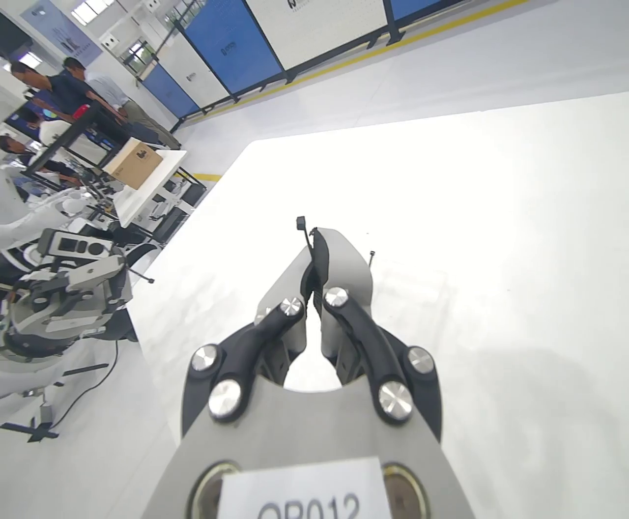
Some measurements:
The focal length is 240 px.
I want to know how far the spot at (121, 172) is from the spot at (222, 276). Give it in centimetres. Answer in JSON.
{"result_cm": 153.1}
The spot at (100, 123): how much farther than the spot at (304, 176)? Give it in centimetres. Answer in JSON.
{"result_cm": 173.9}
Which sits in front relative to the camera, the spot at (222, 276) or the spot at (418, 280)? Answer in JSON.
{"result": "spot at (418, 280)"}
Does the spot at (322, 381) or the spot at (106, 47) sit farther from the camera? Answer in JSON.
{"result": "spot at (106, 47)"}
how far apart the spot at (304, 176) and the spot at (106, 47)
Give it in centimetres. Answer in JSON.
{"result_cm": 540.7}
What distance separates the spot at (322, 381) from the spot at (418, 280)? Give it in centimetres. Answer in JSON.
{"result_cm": 14.9}
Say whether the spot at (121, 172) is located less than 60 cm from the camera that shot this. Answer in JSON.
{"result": false}
